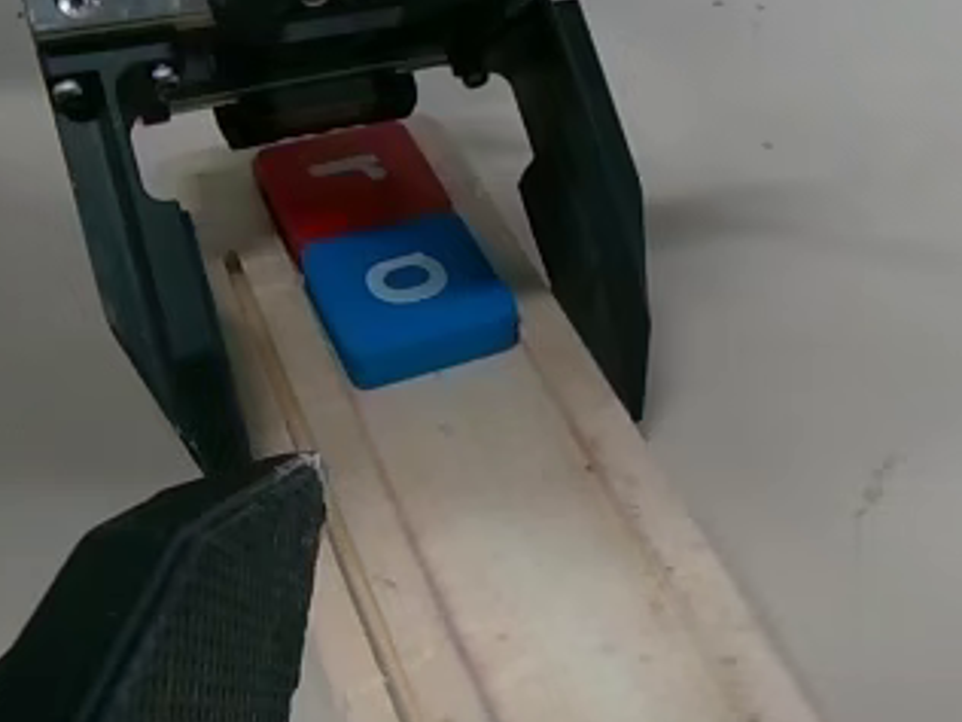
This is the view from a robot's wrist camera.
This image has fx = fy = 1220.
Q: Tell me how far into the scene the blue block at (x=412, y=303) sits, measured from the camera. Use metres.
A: 0.214 m.
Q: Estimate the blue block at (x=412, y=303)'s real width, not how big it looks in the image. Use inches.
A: 1.2 in.
